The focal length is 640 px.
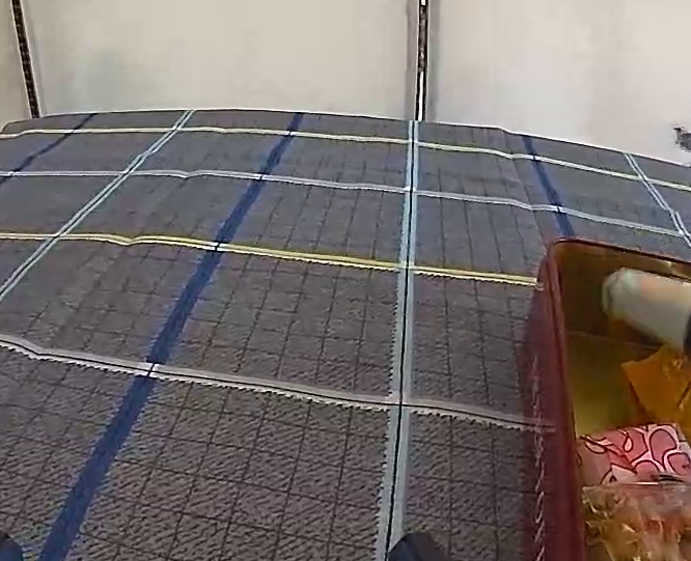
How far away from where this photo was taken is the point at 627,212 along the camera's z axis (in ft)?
1.460

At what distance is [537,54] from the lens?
2.236 ft

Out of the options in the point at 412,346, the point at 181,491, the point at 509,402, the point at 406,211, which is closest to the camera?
the point at 181,491

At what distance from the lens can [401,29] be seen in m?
0.688

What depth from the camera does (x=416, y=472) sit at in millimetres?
218

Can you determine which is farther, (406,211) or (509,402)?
(406,211)

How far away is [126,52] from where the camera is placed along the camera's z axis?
2.377 ft

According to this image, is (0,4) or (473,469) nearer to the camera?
(473,469)

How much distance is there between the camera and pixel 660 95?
677 mm

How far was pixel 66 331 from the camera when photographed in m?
0.277

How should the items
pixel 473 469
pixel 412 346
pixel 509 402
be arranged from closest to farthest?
pixel 473 469 < pixel 509 402 < pixel 412 346

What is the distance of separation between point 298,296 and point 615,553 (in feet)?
0.643

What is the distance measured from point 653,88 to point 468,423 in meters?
0.612

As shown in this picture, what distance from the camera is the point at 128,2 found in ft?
2.263

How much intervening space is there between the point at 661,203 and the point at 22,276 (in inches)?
18.26

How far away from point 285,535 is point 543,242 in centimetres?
26.3

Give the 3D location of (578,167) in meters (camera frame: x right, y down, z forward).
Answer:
(0.202, -0.100, 0.520)

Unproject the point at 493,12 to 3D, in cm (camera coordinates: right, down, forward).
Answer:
(17.7, -30.1, 66.5)

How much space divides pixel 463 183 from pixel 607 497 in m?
0.310

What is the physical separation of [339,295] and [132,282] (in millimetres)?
107

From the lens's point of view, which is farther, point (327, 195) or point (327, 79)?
point (327, 79)

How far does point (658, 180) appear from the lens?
518mm

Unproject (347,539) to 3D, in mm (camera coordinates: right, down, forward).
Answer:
(3, 81, 190)
